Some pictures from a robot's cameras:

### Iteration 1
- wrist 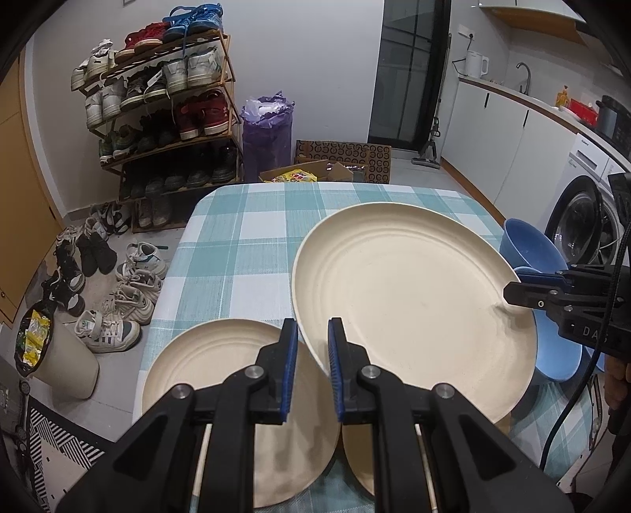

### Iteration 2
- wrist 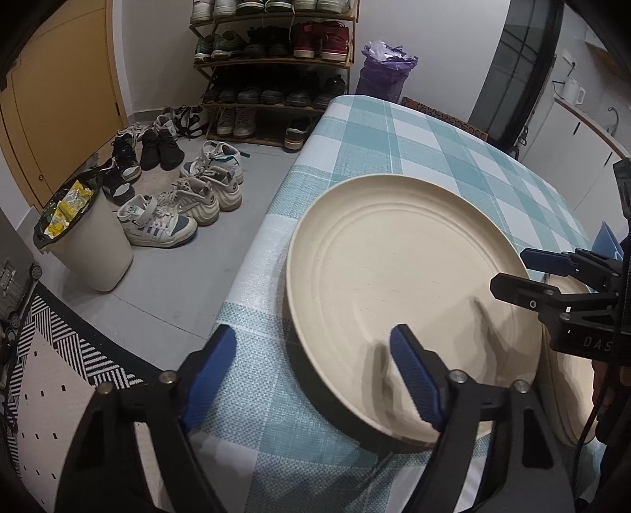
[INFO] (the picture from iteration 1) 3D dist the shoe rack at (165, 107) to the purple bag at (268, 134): 52.5 centimeters
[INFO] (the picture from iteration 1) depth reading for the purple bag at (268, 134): 75.5 centimeters
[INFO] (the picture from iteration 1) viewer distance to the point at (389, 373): 7.5 centimeters
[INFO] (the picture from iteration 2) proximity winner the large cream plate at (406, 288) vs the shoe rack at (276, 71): the large cream plate
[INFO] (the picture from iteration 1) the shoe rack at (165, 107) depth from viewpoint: 73.5 centimeters
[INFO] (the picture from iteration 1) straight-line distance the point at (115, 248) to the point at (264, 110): 99.5 centimeters
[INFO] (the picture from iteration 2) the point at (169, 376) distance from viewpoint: 6.9 centimeters
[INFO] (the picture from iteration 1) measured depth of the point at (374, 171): 116.1 centimeters
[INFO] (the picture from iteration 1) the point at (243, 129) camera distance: 76.2 centimeters
